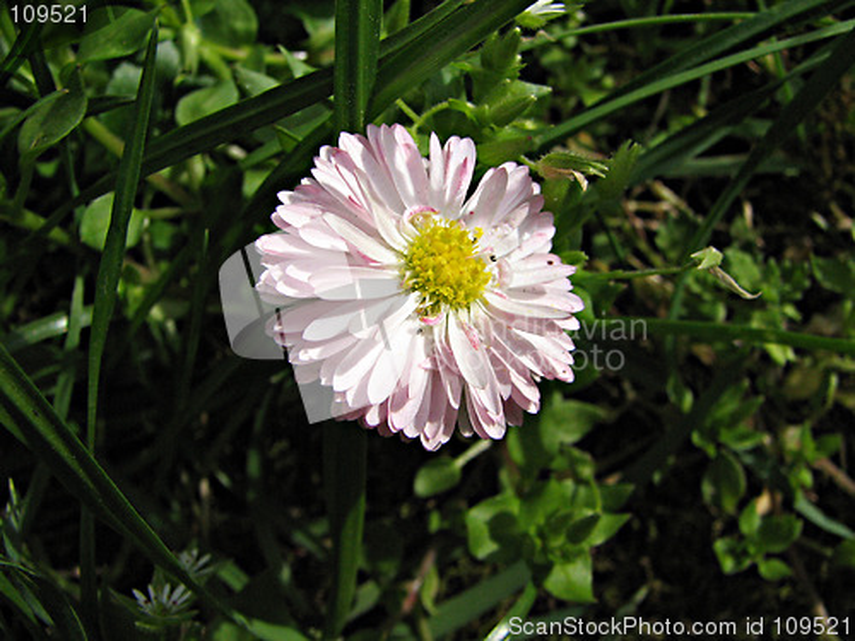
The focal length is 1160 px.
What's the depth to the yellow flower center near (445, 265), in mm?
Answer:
I'd say 128 mm.
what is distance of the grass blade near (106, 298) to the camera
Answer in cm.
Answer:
Its depth is about 12.5 cm.
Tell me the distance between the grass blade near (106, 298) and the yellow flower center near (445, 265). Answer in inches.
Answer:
~1.5 in
